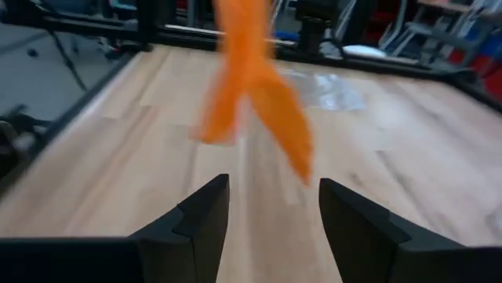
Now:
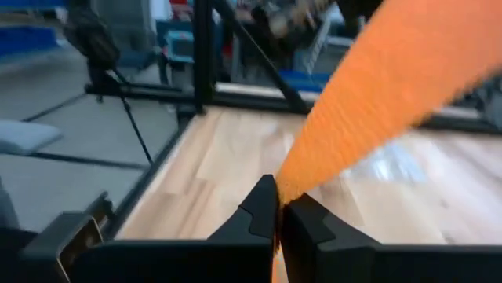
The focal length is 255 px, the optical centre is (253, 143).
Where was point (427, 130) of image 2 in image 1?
[373, 73]
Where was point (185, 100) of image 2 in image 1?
[128, 36]
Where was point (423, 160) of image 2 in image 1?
[367, 95]
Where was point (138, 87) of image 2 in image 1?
[71, 19]
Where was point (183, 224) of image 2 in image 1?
[122, 144]
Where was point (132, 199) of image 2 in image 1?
[64, 121]
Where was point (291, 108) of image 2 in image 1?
hidden
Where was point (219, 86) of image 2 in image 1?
[168, 25]
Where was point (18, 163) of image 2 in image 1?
out of view
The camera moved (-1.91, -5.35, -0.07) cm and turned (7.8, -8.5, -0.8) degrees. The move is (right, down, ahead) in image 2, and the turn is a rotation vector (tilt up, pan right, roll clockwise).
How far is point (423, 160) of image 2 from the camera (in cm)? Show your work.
In image 1: (367, 95)
Lens distortion: small
With the camera's turn undone = (367, 95) rotated by (-7.8, 8.5, 0.8) degrees = (414, 130)
Shift in y = 130 - 160 = -30 px
Pixels from centre = 130 - 143 = -13 px
Depth = (focal length · move down - pixels from centre · move ahead) / shift = (255 · (-5.35) - (-13) · (-0.07)) / (-30) = (-1364.25 - 0.91) / (-30) = -1365.16 / (-30) = 45.5 cm
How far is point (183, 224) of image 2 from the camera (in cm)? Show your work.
In image 1: (122, 144)
Lens distortion: small
With the camera's turn undone = (122, 144) rotated by (-7.8, 8.5, 0.8) degrees = (166, 176)
Shift in y = 176 - 224 = -48 px
Pixels from centre = 176 - 143 = 33 px
Depth = (focal length · move down - pixels from centre · move ahead) / shift = (255 · (-5.35) - 33 · (-0.07)) / (-48) = (-1364.25 - (-2.31)) / (-48) = -1361.94 / (-48) = 28.4 cm
